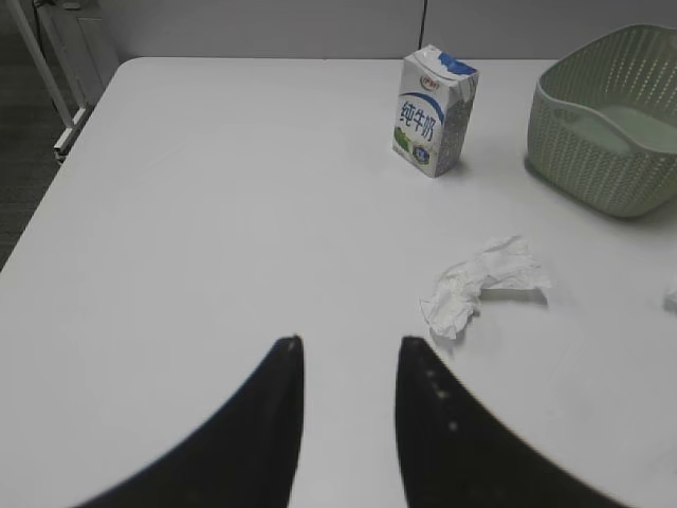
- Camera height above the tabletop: 35.4 cm.
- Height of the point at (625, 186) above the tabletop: 4.7 cm.
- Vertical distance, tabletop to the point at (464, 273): 1.6 cm.
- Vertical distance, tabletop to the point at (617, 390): 0.0 cm.
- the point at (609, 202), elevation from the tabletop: 2.2 cm.
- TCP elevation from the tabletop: 24.3 cm.
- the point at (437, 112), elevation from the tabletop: 7.7 cm.
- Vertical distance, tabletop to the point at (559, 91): 6.2 cm.
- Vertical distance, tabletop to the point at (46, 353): 0.0 cm.
